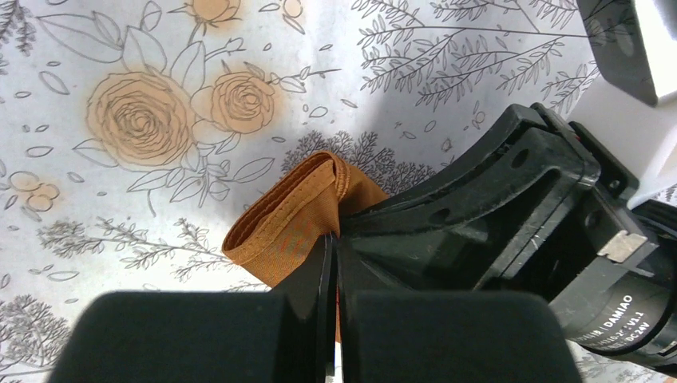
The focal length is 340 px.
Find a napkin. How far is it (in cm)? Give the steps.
Position in the image: (281, 217)
Edge pixels: (237, 265), (358, 168)
Size in pixels = √((358 − 237)² + (265 − 168)²) = 155 px
Physical size ≈ 7.0 cm
Distance = focal length × physical size ÷ size in pixels = 340 × 7.0 ÷ 155 = 15.4 cm
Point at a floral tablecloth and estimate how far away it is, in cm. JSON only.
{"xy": [144, 120], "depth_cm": 13.9}
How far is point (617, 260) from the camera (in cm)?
9.3
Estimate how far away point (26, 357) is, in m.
0.163
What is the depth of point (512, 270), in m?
0.119
